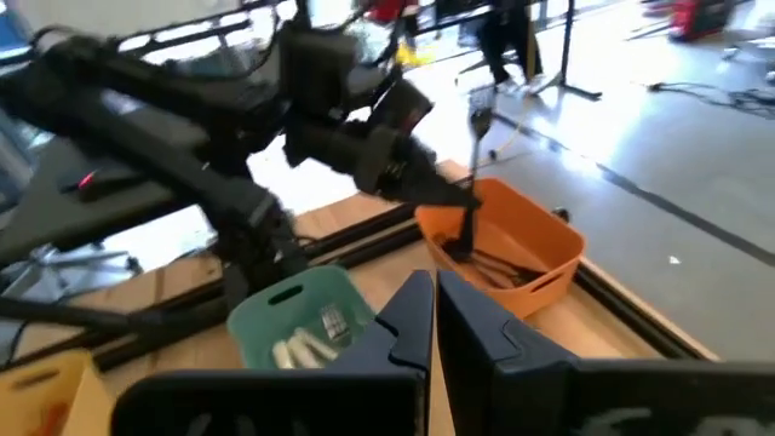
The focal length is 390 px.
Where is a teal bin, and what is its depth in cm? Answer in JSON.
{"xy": [286, 308], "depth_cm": 49.0}
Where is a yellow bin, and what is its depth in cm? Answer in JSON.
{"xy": [55, 397], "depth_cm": 44.9}
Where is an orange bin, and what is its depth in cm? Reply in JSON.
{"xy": [523, 235], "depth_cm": 56.2}
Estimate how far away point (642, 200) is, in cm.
189.8
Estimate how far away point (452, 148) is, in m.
2.533
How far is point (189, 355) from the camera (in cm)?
50.7
